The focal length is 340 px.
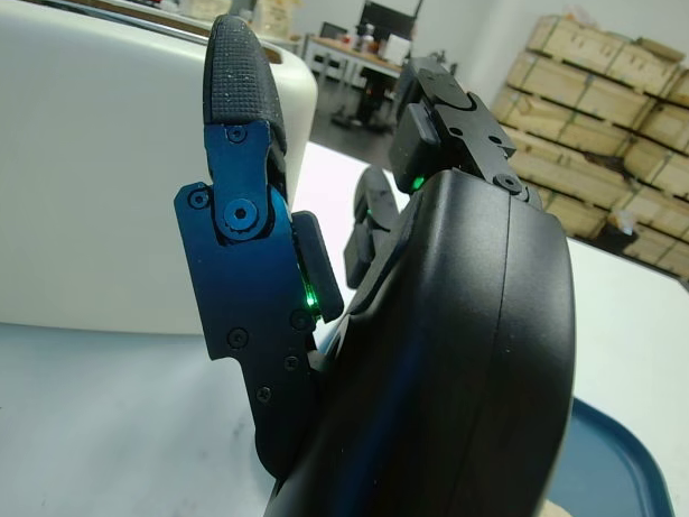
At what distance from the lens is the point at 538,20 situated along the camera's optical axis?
2.917m

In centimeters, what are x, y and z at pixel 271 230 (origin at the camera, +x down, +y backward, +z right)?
(-0.6, -7.0, -1.5)

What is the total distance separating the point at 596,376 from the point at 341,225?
1.107ft

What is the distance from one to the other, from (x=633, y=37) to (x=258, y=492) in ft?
13.076

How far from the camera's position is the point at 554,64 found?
9.310 ft

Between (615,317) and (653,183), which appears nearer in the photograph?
(615,317)

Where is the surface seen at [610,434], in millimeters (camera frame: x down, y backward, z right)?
(160, -312, 241)

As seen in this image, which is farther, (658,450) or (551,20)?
(551,20)

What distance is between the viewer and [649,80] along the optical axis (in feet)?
8.645

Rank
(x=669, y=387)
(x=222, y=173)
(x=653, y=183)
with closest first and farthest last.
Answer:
(x=222, y=173) < (x=669, y=387) < (x=653, y=183)

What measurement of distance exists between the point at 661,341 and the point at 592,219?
3143 mm

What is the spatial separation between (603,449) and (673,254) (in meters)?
3.635

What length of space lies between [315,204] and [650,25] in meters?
3.750

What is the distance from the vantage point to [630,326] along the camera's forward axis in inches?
19.18

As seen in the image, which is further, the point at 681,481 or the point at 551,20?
the point at 551,20

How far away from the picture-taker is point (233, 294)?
0.069m

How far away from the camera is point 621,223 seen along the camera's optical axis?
2851 millimetres

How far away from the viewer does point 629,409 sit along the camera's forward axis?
13.69 inches

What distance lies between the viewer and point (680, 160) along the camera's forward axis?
101.00 inches

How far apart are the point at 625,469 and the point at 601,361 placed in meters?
0.139

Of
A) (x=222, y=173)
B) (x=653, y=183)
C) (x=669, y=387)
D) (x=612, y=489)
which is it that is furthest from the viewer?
(x=653, y=183)

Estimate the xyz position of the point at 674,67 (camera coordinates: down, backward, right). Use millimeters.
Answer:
(-1479, -2544, 2571)

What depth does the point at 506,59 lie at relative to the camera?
10.476 ft
